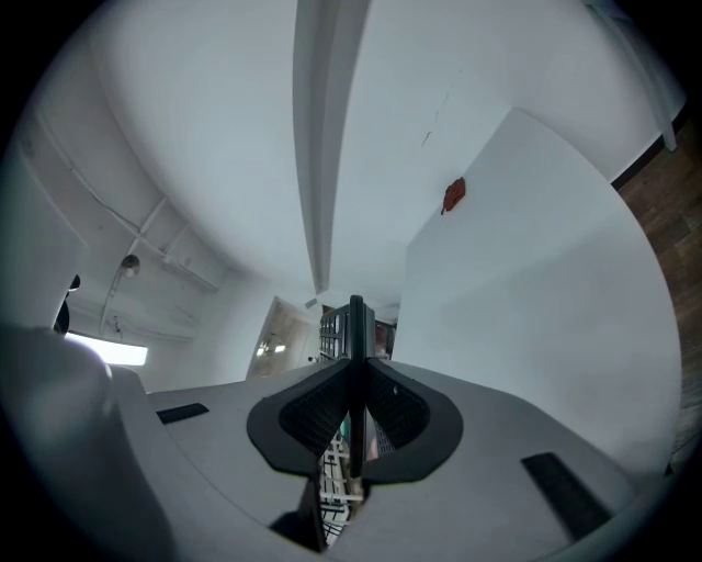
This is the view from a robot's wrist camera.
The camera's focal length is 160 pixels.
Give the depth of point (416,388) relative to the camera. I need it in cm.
~6.4 centimeters
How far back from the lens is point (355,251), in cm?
~116.9 centimeters
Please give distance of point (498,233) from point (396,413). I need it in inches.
~18.8 inches
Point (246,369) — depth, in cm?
~161.5 centimeters
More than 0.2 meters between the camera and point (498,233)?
yes
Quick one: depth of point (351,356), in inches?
~3.9 inches
